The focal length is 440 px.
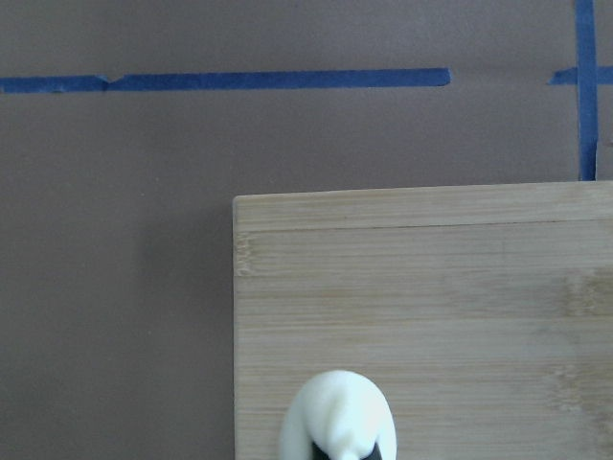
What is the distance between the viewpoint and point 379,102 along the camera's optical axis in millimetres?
248

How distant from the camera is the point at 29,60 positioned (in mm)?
266

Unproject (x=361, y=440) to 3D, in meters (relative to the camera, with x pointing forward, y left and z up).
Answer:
(0.142, -0.017, -0.068)

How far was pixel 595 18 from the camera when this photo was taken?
0.242 meters

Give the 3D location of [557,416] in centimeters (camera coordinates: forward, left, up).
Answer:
(21.1, -12.0, -9.0)

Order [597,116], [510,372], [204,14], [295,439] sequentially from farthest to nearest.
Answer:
1. [204,14]
2. [597,116]
3. [510,372]
4. [295,439]

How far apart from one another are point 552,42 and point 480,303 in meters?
0.150

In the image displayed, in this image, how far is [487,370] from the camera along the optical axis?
21.5cm

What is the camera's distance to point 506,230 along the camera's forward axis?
22.0 centimetres

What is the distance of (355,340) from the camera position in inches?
8.70

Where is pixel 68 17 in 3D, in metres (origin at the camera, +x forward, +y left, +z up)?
(0.266, 0.144, 0.127)

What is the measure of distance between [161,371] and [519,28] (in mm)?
275

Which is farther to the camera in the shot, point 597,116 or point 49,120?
point 49,120

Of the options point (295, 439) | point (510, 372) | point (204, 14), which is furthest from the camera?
point (204, 14)

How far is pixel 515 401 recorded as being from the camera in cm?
21.3

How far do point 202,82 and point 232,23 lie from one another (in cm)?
3.9

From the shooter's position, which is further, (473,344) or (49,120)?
(49,120)

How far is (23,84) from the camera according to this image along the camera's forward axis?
26.5cm

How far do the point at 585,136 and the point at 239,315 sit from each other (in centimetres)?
20.7

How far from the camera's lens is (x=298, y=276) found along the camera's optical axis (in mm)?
226

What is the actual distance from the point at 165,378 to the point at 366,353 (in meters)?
0.113

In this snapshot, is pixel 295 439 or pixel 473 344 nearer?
pixel 295 439

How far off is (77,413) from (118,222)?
10.9cm
